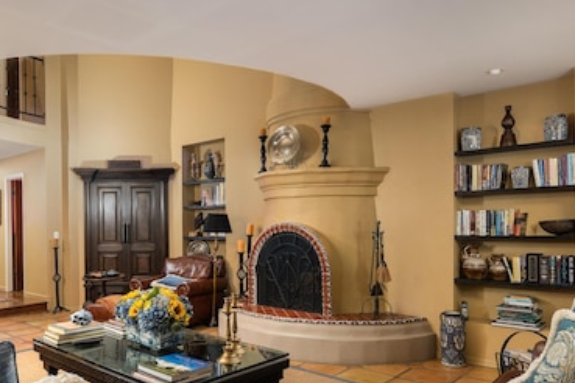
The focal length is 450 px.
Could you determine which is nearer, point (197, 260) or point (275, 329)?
point (275, 329)

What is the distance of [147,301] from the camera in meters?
2.73

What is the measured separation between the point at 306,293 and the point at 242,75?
318cm

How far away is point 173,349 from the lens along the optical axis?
9.12 feet

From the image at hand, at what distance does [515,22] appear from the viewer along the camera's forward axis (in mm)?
3124

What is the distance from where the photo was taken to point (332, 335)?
4.23m

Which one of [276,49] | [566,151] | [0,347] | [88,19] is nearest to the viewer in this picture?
[0,347]

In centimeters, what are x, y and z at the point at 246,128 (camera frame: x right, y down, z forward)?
(-58, -84, 618)

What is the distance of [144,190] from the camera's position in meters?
6.70

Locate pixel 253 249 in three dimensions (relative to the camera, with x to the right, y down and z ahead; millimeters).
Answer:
(-421, 690, 5234)

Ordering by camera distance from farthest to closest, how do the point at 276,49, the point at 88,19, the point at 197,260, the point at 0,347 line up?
the point at 197,260 > the point at 276,49 > the point at 88,19 > the point at 0,347

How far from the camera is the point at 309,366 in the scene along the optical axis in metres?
4.09

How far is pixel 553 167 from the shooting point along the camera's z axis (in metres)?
4.20

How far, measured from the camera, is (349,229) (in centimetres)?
491

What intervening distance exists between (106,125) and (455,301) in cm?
540

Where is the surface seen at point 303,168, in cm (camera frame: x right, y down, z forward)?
(14, -23, 504)

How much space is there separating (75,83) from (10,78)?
1475mm

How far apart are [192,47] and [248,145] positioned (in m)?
3.03

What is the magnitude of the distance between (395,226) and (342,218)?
537 mm

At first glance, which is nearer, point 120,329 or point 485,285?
point 120,329

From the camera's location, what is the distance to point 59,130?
6.65 m

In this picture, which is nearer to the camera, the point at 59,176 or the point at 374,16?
the point at 374,16

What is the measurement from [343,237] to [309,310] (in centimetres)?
85
